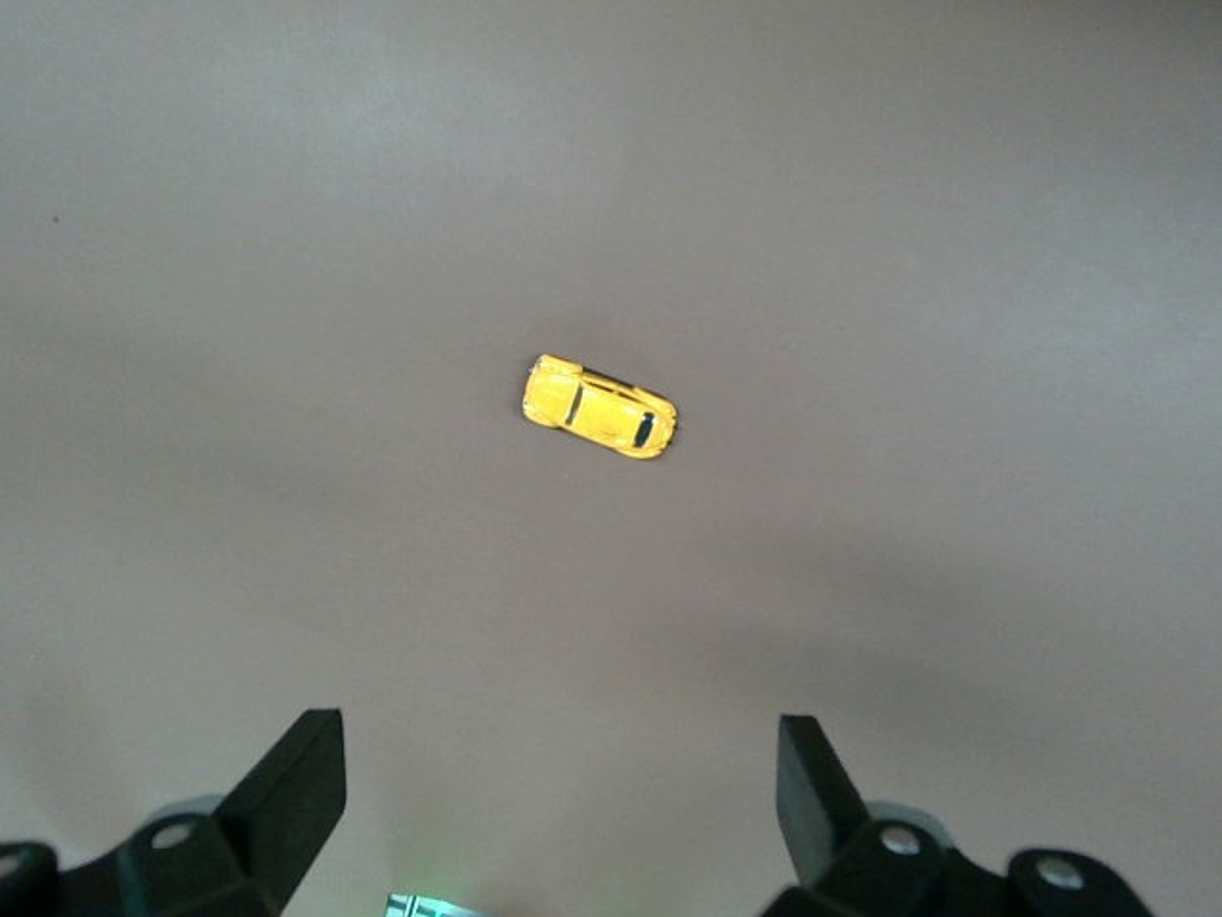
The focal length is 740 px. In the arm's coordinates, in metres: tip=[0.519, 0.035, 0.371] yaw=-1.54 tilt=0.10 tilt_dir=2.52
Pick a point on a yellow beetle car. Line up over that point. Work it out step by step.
Yellow beetle car: pixel (617, 415)
Where the gripper would land: (626, 447)
Error right in the image ≈ -0.005 m
Error up in the image ≈ 0.023 m
Image right, in the arm's axes = (cos(yaw), sin(yaw)) = (cos(-1.54), sin(-1.54)) = (0.031, -1.000)
Image up, in the arm's axes = (-sin(yaw), cos(yaw)) = (1.000, 0.031)
Move = error right · image right + error up · image up = -0.005 · (0.031, -1.000) + 0.023 · (1.000, 0.031) = (0.023, 0.006) m
New position = tip + move = (0.519, 0.035) + (0.023, 0.006) = (0.542, 0.041) m
Length of the move = √(0.023² + 0.006²) = 0.024 m
Lined up before moving (within 0.02 m)? 0.024 ≥ 0.02, so no
